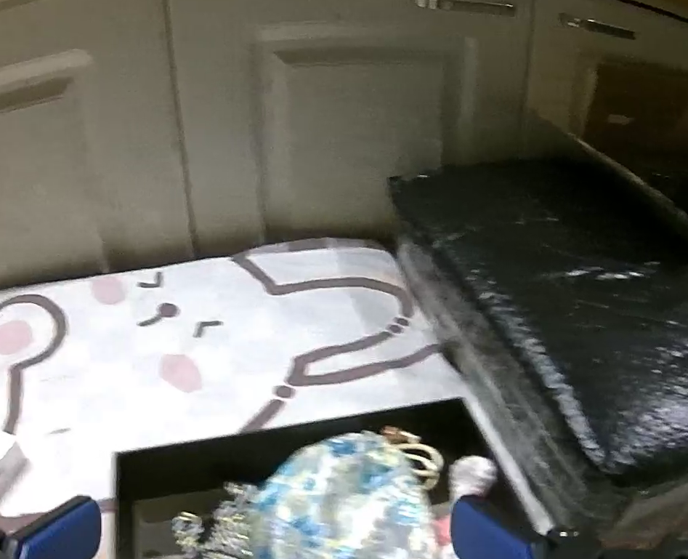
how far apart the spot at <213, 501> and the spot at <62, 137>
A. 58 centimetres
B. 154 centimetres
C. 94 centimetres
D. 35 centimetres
D. 35 centimetres

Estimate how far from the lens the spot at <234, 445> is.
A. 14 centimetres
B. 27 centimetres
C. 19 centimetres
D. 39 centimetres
B. 27 centimetres

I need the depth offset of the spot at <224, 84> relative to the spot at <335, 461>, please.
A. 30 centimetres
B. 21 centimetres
B. 21 centimetres

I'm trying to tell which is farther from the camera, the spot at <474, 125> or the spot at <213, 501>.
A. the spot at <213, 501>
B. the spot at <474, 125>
B. the spot at <474, 125>

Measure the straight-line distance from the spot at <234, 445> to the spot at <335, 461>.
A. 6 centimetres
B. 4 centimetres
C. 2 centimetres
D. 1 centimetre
A. 6 centimetres

